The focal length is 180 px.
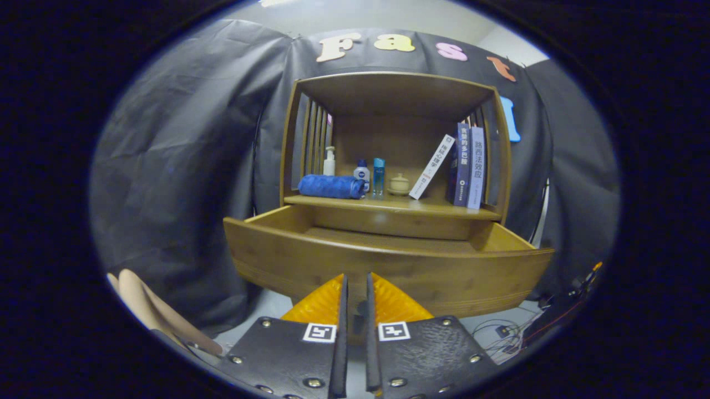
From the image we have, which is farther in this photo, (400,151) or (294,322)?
(400,151)

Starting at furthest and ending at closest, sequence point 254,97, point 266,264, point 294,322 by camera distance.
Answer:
point 254,97, point 266,264, point 294,322

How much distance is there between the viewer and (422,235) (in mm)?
455

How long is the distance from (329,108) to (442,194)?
57.3 centimetres

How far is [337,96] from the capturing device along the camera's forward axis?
487 mm

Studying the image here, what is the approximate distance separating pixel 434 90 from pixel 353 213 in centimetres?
47.7

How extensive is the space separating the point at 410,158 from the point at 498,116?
0.40 m

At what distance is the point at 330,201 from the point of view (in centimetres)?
40.7

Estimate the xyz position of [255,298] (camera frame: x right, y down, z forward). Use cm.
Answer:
(-52.1, 53.1, 69.1)

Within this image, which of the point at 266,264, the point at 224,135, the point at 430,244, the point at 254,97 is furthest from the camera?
the point at 254,97

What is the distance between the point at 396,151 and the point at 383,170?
13.5 centimetres

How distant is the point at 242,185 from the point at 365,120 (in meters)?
0.62

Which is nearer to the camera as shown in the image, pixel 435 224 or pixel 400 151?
pixel 435 224

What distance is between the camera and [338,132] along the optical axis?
70.8 cm

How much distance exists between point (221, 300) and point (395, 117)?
118.3 centimetres

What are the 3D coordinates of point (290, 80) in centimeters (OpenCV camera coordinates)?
(-36.1, -77.0, 67.8)

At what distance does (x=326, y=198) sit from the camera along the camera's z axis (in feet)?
1.46

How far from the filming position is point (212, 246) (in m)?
0.55

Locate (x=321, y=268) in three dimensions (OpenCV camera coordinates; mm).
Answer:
(-42, 80, 192)

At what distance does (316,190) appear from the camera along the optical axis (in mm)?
451

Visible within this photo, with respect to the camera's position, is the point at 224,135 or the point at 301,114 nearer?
the point at 224,135

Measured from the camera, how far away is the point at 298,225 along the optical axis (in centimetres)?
43.8

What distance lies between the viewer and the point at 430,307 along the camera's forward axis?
172 millimetres
